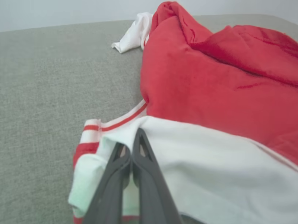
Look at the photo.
How far off is the point at <22, 49> from whoever took this picture in centimetres? Roughly is fine. Leave out the unit. 24
Find the depth of the point at <94, 101>. Give it in centimetres. Roughly is fine. Leave out the unit. 18
How far is the point at <246, 128> from me, looking through this camera in centimetres? Roughly is fine. Leave out the unit. 18
Answer this for the image: the point at <91, 17> closer to the camera than the point at <147, 100>? no
From the camera, how far is the point at <107, 120> in centimetres? Roughly is fine. Leave out the unit. 16
depth from camera for the point at <58, 147>
Give it in centimetres. Roughly is fine. Leave out the unit. 14
